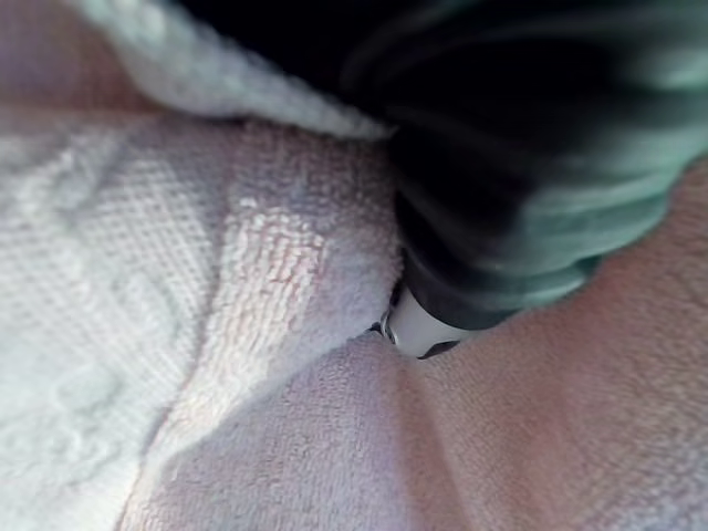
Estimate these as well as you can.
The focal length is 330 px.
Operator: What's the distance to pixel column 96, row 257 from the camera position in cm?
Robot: around 6.6 cm
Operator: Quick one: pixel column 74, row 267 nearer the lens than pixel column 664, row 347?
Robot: yep
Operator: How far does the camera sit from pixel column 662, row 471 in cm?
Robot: around 8.6 cm
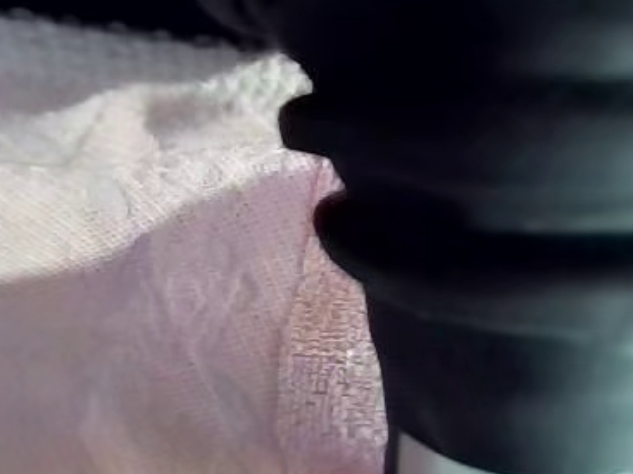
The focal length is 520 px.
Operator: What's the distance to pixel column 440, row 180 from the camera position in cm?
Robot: around 5.9 cm
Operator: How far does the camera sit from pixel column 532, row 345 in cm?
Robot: around 6.2 cm
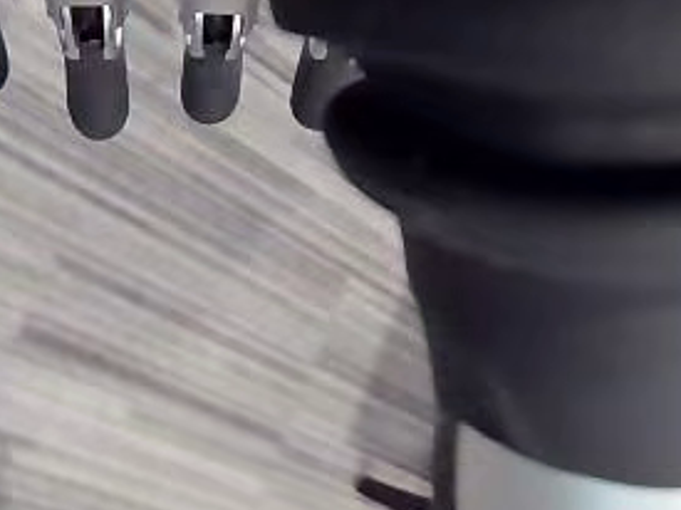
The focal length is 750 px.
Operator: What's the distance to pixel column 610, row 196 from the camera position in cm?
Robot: around 5.2 cm
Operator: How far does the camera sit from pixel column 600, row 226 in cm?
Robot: around 5.3 cm
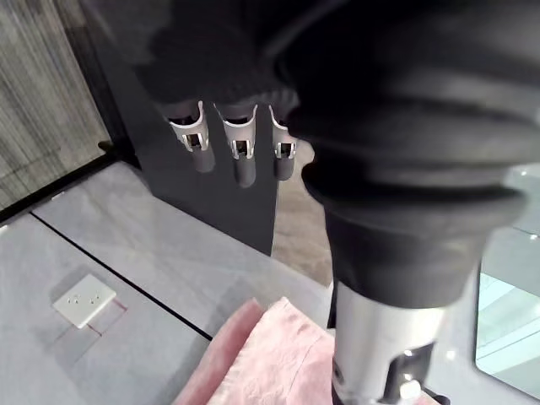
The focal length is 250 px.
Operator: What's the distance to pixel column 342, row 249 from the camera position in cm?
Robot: around 6.6 cm
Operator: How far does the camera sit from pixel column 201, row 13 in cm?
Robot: around 5.2 cm
